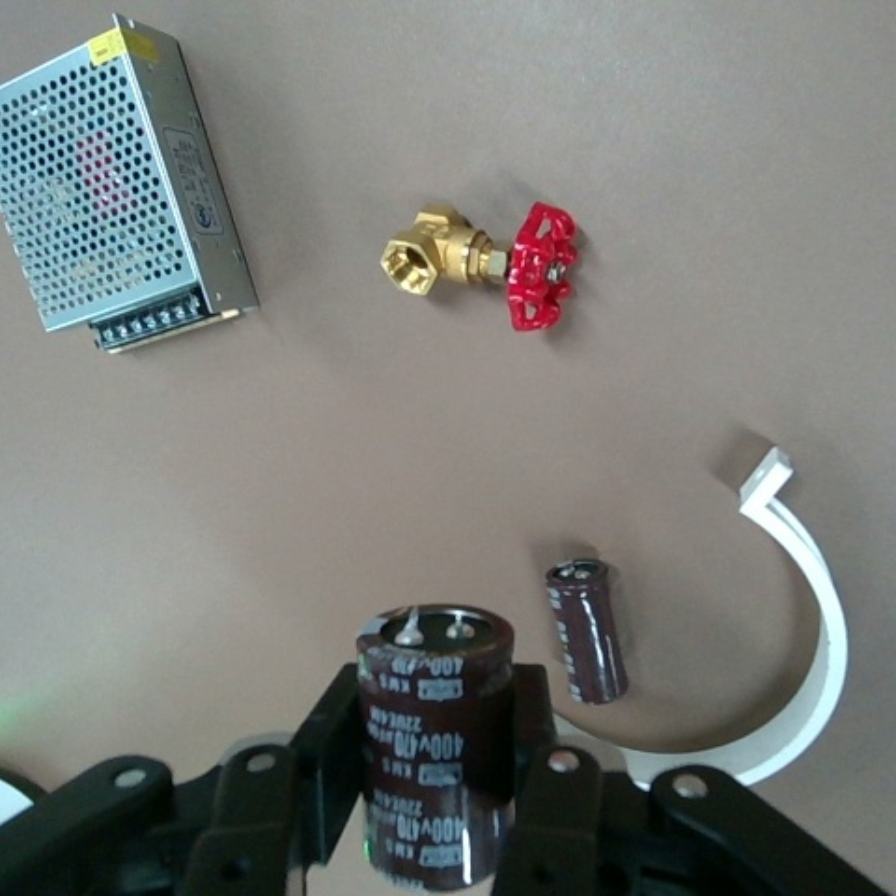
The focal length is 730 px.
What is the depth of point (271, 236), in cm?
34.9
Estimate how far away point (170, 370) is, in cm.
38.6
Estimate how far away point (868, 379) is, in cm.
29.2
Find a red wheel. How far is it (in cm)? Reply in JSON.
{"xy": [529, 273], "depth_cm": 27.5}
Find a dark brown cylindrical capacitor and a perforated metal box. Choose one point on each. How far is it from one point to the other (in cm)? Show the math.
Dark brown cylindrical capacitor: pixel (434, 738), depth ≈ 12.5 cm
Perforated metal box: pixel (111, 182), depth ≈ 32.4 cm
Difference in the image plane ≈ 23.5 cm
Depth difference = 32.4 - 12.5 = 19.9 cm
Distance = √(difference in the image plane² + depth difference²) = √(23.5² + 19.9²) = 30.8 cm
